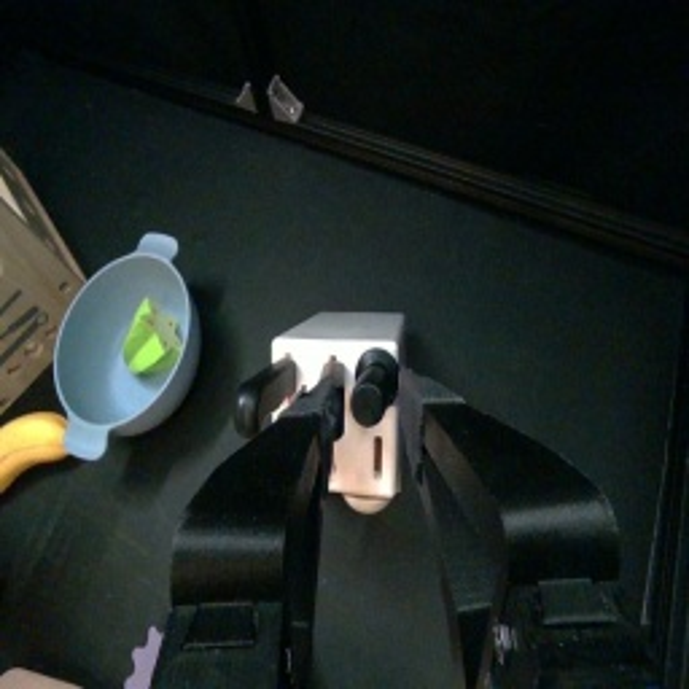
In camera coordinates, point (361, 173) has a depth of 0.441 meters.
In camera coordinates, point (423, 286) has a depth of 0.385 meters.
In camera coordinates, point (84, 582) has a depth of 0.337 meters.
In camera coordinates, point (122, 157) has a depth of 0.502 meters.
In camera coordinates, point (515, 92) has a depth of 0.345 meters.
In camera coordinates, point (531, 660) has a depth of 0.063 meters.
